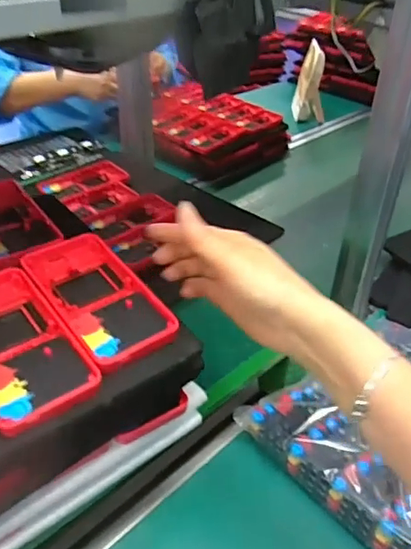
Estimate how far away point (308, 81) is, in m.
1.31
